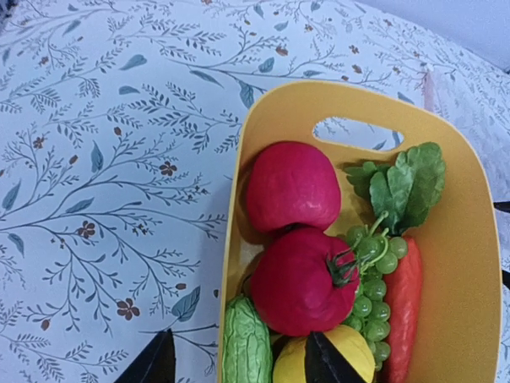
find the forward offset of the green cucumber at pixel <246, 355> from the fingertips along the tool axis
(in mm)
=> 54 millimeters.
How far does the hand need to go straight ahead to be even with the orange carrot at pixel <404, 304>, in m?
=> 0.092 meters.
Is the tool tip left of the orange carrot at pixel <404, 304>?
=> Yep.
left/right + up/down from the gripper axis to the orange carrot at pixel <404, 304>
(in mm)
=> Right 146 millimeters, then down 90 millimeters.
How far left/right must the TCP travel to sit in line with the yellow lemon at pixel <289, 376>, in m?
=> Right 0.033 meters.
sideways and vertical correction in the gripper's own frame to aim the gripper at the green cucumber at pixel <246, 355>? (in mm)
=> Right 5 millimeters, then down 89 millimeters.
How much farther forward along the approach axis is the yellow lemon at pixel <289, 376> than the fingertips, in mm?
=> 39 millimeters.
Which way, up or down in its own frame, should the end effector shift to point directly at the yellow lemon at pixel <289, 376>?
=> Down.
